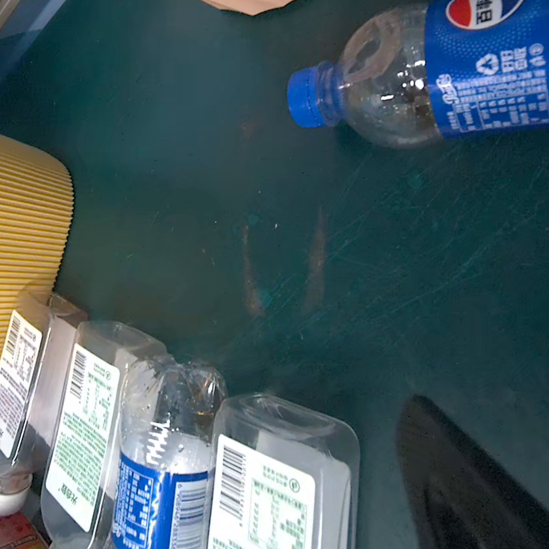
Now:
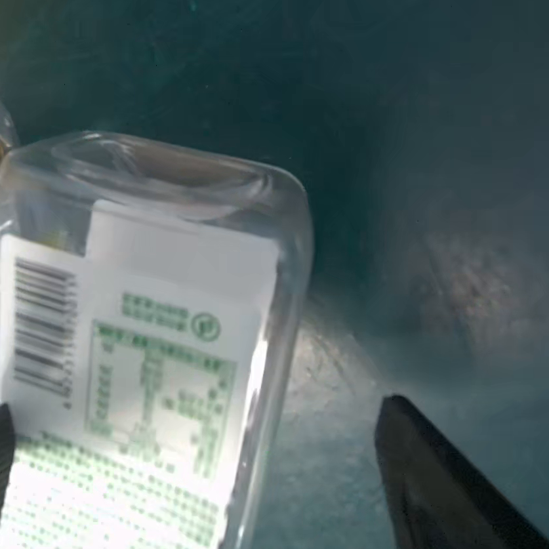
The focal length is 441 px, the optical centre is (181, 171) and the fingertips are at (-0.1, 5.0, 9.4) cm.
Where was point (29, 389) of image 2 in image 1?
[225, 514]
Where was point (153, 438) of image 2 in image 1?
[276, 546]
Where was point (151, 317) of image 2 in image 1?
[273, 478]
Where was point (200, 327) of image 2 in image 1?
[292, 485]
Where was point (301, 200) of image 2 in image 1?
[351, 436]
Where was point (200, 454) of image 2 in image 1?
out of view
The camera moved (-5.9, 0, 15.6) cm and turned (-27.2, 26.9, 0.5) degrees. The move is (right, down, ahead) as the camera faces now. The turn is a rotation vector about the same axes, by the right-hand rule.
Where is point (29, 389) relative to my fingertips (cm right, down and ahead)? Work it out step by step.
Same point in image 1: (225, 514)
Lens distortion: small, but non-square pixels can throw off triangulation
Estimated depth ≈ 9.0 cm
Right of the camera ≈ -3.1 cm
Down from the camera ≈ 4.2 cm
Offset = (right, down, depth) − fingertips = (-3.1, 4.2, 9.0) − (-0.1, 5.0, 9.4) = (-3.0, -0.8, -0.4) cm
Between the fingers? maybe
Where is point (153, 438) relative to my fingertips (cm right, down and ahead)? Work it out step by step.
Same point in image 1: (276, 546)
Lens distortion: small, but non-square pixels can throw off triangulation
Estimated depth ≈ 8.6 cm
Right of the camera ≈ -0.5 cm
Down from the camera ≈ 4.9 cm
Offset = (right, down, depth) − fingertips = (-0.5, 4.9, 8.6) − (-0.1, 5.0, 9.4) = (-0.4, -0.1, -0.8) cm
Between the fingers? yes
